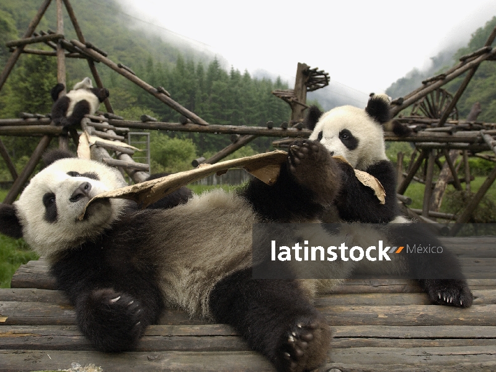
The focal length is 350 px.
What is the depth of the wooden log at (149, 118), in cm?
529.7
